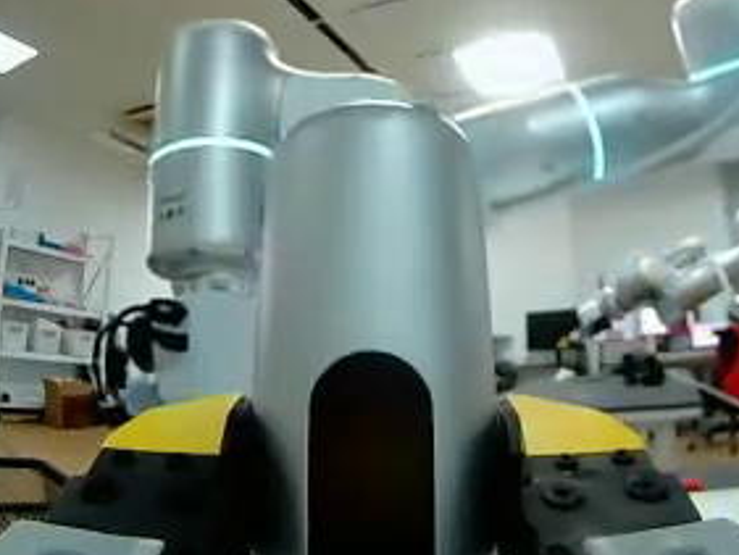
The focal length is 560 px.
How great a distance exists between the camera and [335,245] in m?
0.095

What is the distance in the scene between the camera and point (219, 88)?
361 millimetres

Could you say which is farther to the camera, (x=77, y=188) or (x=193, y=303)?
(x=77, y=188)

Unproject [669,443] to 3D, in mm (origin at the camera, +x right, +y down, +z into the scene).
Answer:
(803, 494, 1333)

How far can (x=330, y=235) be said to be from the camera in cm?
9.6

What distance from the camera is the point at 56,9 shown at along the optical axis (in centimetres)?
255.6

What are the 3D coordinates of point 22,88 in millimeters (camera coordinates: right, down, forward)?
(-2690, -1307, 3488)

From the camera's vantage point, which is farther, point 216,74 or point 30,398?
point 30,398

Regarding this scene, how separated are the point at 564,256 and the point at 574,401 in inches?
131.11

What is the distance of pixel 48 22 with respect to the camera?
8.821 ft

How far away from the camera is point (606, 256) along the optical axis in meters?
4.586

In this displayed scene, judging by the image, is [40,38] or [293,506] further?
[40,38]

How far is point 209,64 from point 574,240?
4.767 meters

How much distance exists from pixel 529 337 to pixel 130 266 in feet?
12.279

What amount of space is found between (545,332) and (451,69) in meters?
2.380

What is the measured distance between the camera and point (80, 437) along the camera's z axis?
12.074 ft

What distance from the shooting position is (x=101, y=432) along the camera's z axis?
13.105ft
